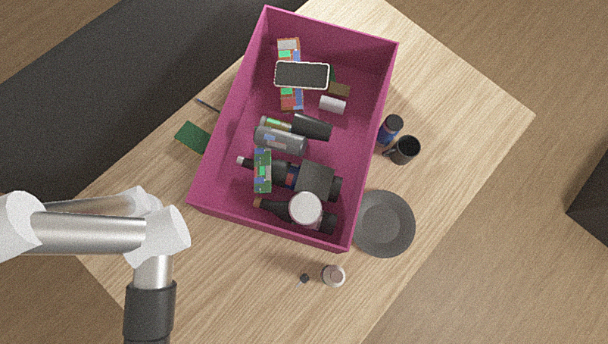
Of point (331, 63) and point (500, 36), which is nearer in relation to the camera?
point (331, 63)

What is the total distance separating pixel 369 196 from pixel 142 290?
2.143 ft

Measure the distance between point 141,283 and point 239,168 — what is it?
0.528m

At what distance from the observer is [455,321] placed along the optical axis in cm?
167.6

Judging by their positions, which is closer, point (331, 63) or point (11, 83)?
point (11, 83)

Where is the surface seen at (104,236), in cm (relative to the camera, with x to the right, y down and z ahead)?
(-26.3, 8.5, 43.2)

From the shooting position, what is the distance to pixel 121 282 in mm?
866

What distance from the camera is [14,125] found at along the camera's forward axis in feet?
2.486

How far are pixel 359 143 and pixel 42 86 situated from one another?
0.820 m

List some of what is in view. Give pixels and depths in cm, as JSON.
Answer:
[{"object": "can", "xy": [304, 208], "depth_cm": 82.3}, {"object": "box", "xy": [262, 169], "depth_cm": 87.7}, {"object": "plate", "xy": [384, 224], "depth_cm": 94.2}]

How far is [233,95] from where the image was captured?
872mm

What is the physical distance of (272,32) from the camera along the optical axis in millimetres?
1026

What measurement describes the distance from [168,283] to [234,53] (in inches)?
38.19

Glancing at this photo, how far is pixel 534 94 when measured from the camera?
2.079 metres

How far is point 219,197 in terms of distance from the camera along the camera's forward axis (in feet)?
3.082

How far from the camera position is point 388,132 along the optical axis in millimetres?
903

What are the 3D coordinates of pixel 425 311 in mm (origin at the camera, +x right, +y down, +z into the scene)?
(627, 713, 1682)

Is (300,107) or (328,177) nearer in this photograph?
(328,177)
